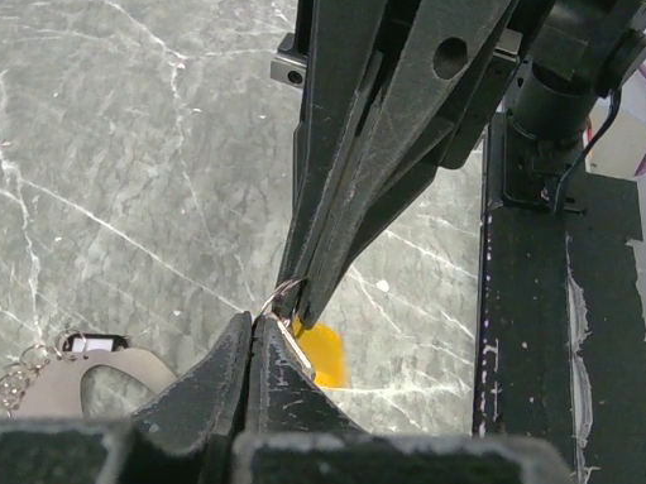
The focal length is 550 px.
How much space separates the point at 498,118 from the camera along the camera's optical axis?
535 millimetres

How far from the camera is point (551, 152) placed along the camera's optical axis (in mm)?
495

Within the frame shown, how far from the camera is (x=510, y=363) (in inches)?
15.56

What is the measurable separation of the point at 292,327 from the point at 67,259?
34.2cm

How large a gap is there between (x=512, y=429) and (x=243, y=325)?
0.972 feet

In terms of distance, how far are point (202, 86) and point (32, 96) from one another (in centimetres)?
17.8

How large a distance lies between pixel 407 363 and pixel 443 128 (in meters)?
0.252

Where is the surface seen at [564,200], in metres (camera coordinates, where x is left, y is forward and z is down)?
(-0.200, 0.473, -0.034)

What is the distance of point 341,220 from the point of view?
14.6 centimetres

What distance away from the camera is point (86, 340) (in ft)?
1.278

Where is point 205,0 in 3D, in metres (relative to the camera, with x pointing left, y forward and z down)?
(0.142, 0.654, -0.289)

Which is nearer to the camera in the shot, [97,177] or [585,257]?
[585,257]

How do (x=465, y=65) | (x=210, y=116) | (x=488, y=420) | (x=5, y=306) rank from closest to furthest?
(x=465, y=65), (x=488, y=420), (x=5, y=306), (x=210, y=116)

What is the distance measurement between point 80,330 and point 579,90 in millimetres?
437

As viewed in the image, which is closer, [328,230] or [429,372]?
[328,230]

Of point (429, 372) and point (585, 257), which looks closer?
point (429, 372)

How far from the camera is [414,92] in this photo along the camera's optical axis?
0.138 metres

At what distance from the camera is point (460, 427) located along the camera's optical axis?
0.368m

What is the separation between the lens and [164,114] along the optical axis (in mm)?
538

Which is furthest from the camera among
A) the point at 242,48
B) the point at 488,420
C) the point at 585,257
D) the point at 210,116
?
the point at 242,48

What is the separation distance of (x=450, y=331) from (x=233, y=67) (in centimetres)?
35.9

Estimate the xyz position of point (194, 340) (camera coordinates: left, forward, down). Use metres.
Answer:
(0.096, 0.397, 0.073)

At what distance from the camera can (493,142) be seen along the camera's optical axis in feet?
1.700
